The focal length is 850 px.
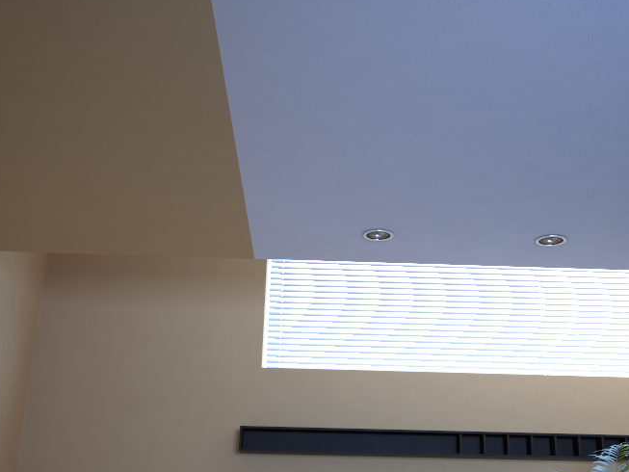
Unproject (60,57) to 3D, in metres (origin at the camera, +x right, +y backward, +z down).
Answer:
(-1.15, -3.89, -0.81)

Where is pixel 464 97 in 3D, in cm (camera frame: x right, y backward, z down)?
(73, -411, -67)

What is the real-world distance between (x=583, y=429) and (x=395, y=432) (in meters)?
1.75

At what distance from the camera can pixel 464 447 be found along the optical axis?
25.0 ft

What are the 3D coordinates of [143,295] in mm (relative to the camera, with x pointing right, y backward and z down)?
(-1614, -8095, 558)

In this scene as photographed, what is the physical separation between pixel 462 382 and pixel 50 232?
3.93 m

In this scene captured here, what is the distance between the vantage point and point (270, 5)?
3468 mm

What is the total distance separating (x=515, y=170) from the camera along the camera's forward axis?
4.87 metres

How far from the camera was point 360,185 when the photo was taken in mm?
5128

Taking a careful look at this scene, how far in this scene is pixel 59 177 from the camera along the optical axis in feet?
16.9

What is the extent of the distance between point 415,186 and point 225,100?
1426mm

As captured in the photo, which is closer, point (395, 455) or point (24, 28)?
point (24, 28)

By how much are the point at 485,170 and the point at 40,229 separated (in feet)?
10.2

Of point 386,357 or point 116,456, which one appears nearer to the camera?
point 116,456

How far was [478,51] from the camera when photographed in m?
3.73

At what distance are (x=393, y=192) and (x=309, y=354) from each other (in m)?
3.42

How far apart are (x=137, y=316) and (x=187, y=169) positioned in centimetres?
337

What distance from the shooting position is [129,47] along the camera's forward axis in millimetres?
3799

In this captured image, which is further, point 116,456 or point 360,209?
point 116,456

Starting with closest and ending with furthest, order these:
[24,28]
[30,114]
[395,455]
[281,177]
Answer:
[24,28] < [30,114] < [281,177] < [395,455]

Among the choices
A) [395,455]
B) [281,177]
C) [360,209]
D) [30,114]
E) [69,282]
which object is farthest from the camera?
[69,282]

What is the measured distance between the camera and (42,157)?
4.90 meters

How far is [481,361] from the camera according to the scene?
8.26 meters
